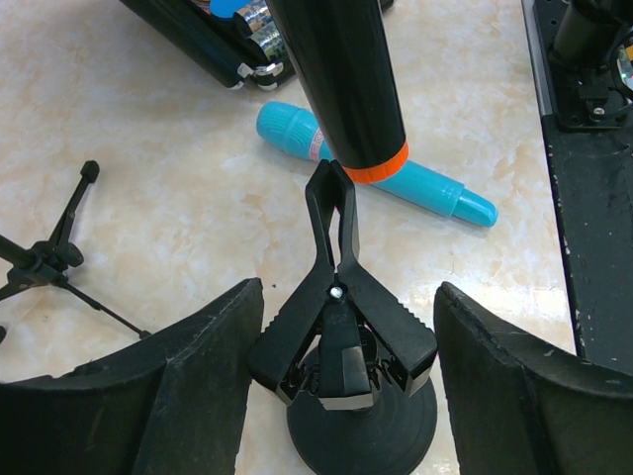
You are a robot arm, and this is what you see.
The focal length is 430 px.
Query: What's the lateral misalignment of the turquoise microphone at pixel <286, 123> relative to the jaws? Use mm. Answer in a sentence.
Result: For the fingers to line up with the turquoise microphone at pixel <286, 123>, the hand should shift 54 millimeters to the left.
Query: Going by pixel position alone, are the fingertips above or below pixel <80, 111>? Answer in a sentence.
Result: The fingertips appear below pixel <80, 111> in the photo.
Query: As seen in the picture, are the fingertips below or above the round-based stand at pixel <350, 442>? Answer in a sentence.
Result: The fingertips appear above the round-based stand at pixel <350, 442> in the picture.
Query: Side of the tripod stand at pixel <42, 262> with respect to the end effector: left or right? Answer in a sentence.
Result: Relative to the end effector, the tripod stand at pixel <42, 262> falls on the left.
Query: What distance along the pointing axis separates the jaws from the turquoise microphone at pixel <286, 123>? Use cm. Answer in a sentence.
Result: The fingertips would come level with the turquoise microphone at pixel <286, 123> after a forward move of 25.3 centimeters.
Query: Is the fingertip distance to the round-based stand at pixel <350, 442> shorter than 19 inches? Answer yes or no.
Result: yes
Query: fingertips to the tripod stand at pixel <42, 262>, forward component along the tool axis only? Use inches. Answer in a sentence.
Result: The forward offset of the tripod stand at pixel <42, 262> from the gripper's fingertips along the tool axis is 4.8 inches.
